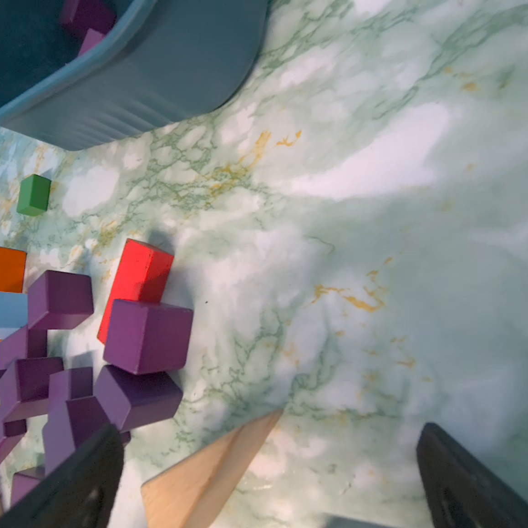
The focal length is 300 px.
[request] First claim: the red block near column 139, row 278 is closer to the camera than the tan wedge near column 210, row 472. Second claim: the tan wedge near column 210, row 472 is closer to the camera than the red block near column 139, row 278. Which should be accepted, the first claim or the second claim?
(a) the first claim
(b) the second claim
[reply] b
[request] If the camera image were accidentally flipped horizontally once, which side of the gripper would the red block near column 139, row 278 be on, left or right?
(a) left
(b) right
[reply] b
[request] If the wrist turned the camera away from the red block near column 139, row 278, would it be turning right or left?
(a) left
(b) right
[reply] b
